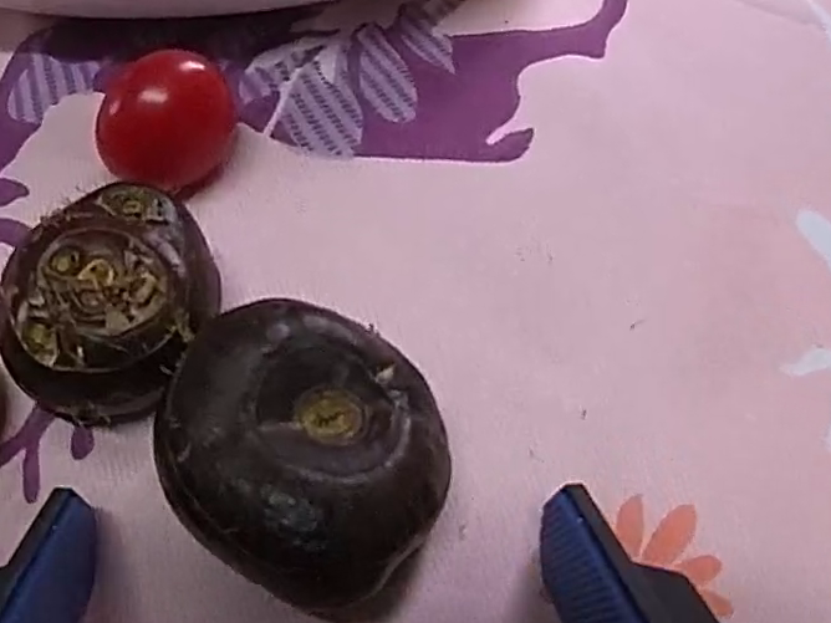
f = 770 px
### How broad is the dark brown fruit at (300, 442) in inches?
1.7 in.

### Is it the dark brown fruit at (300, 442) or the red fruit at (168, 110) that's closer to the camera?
The dark brown fruit.

